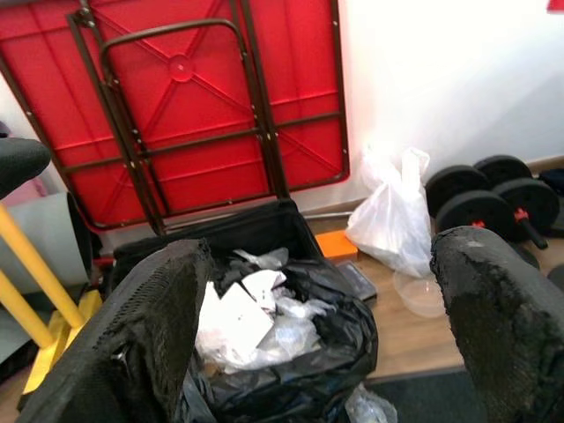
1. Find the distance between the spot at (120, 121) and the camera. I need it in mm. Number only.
939
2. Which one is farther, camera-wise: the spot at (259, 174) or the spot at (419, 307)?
spot at (259, 174)
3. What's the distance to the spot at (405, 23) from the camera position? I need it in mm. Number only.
1035
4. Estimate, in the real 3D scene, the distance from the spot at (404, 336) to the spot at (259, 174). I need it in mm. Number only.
607
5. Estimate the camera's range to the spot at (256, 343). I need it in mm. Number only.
720
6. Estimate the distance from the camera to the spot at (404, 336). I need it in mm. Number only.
885
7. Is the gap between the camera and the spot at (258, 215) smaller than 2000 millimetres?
yes
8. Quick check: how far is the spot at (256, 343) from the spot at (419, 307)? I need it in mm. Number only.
460
